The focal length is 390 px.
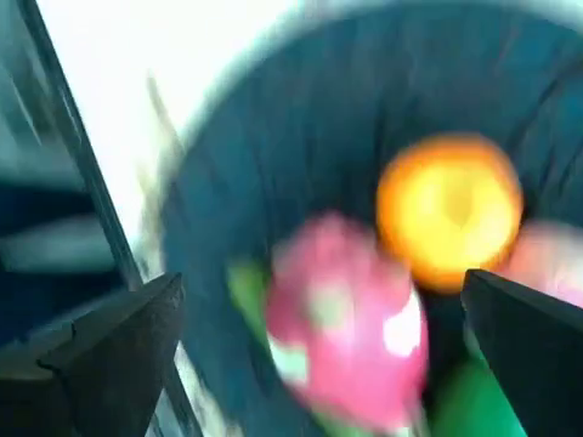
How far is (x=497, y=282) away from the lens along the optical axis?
0.095m

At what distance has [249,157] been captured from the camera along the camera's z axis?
315 mm

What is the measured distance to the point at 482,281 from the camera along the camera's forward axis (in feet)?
0.319

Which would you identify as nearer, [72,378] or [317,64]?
[72,378]

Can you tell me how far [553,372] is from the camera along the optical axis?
75 millimetres

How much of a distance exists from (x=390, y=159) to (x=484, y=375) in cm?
14.7

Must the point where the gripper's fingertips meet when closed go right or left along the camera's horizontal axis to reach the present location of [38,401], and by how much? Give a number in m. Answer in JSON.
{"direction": "left", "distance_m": 0.046}

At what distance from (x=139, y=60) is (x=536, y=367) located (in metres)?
0.373

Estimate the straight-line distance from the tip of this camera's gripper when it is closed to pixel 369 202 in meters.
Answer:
0.180

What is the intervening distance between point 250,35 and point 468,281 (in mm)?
272

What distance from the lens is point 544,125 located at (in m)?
0.238

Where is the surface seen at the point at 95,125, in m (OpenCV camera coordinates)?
(-0.188, -0.089, 0.375)

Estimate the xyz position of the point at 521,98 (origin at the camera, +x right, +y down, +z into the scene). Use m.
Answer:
(0.143, -0.074, 0.242)

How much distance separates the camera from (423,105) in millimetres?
263

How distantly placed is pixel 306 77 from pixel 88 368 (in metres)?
0.267

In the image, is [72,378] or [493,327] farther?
[493,327]

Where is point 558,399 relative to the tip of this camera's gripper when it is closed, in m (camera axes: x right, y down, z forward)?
(0.040, 0.016, -0.035)

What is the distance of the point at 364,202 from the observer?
0.282m

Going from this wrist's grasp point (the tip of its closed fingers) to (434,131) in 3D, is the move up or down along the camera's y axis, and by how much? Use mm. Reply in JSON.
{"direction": "up", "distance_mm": 77}

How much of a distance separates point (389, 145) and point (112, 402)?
0.241 meters

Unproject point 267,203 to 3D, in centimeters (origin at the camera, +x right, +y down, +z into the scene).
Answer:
(-1.9, -1.2, 31.1)

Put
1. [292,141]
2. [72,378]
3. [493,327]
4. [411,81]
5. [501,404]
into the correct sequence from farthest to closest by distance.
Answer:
1. [292,141]
2. [411,81]
3. [501,404]
4. [493,327]
5. [72,378]

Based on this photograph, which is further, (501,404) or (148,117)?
(148,117)

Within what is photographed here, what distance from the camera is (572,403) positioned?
0.231 ft

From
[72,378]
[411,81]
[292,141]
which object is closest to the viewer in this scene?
[72,378]

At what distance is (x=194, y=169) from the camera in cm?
33.6

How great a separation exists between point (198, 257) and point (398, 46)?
8.95 inches
